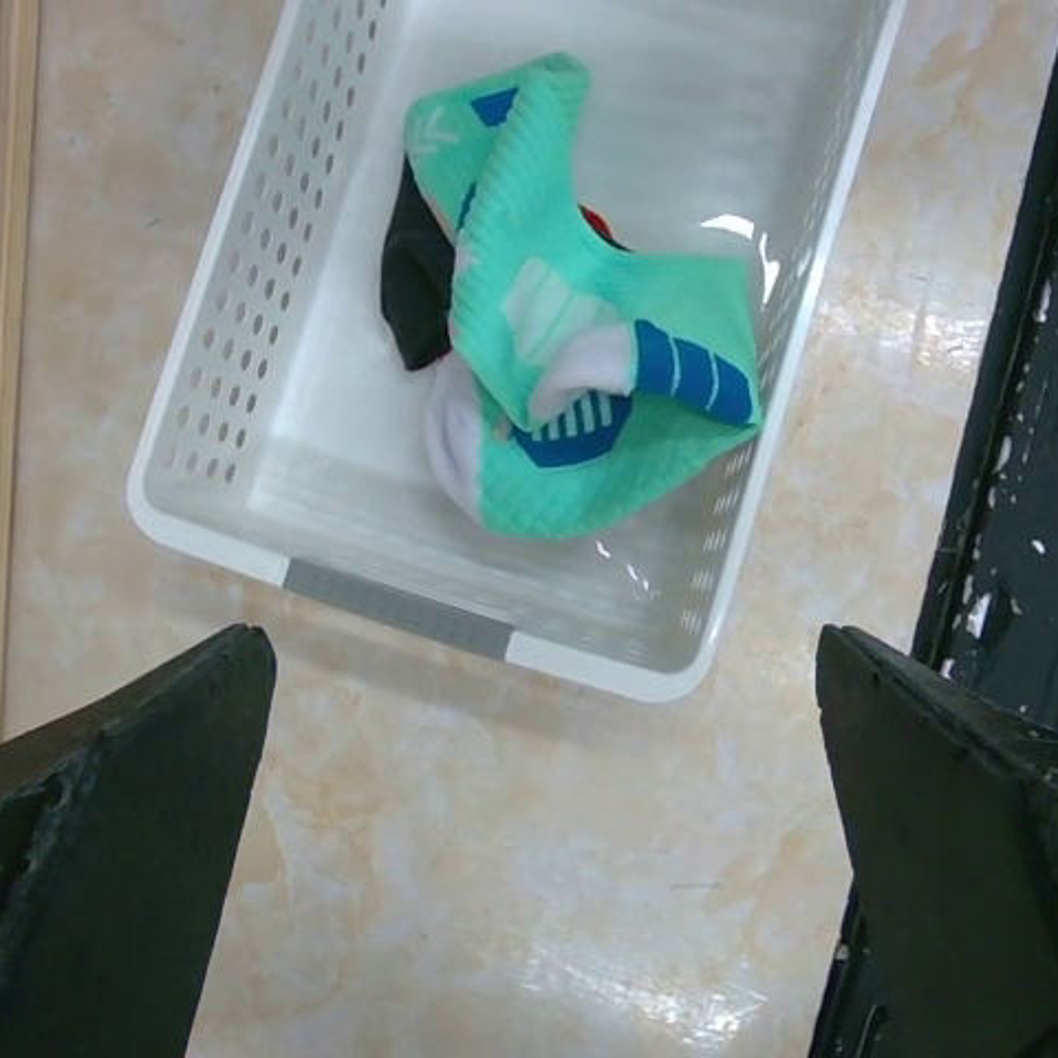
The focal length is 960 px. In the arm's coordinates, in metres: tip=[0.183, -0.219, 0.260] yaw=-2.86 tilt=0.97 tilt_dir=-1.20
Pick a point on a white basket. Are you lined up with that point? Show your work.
White basket: pixel (281, 483)
Going straight down, the gripper lands at: (619, 630)
Gap right in the image ≈ -0.144 m
Gap up in the image ≈ 0.061 m
Image right, in the arm's axes = (cos(yaw), sin(yaw)) = (cos(-2.86), sin(-2.86)) = (-0.961, -0.278)
Image up, in the arm's axes = (-sin(yaw), cos(yaw)) = (0.278, -0.961)
Move = gap right × image right + gap up × image up = -0.144 × (-0.961, -0.278) + 0.061 × (0.278, -0.961) = (0.155, -0.019) m
New position = tip + move = (0.183, -0.219) + (0.155, -0.019) = (0.338, -0.238) m
Length of the move = √(0.155² + (-0.019)²) = 0.156 m
Lined up (within 0.02 m)? 0.156 ≥ 0.02, so no
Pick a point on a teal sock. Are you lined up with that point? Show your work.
Teal sock: pixel (605, 347)
Going straight down, the gripper lands at: (619, 630)
Gap right in the image ≈ 0.000 m
Gap up in the image ≈ 0.094 m
Image right, in the arm's axes = (cos(yaw), sin(yaw)) = (cos(-2.86), sin(-2.86)) = (-0.961, -0.278)
Image up, in the arm's axes = (-sin(yaw), cos(yaw)) = (0.278, -0.961)
Move = gap right × image right + gap up × image up = 0.000 × (-0.961, -0.278) + 0.094 × (0.278, -0.961) = (0.026, -0.090) m
New position = tip + move = (0.183, -0.219) + (0.026, -0.090) = (0.209, -0.309) m
Length of the move = √(0.026² + (-0.090)²) = 0.094 m
Lined up (within 0.02 m)? 0.094 ≥ 0.02, so no
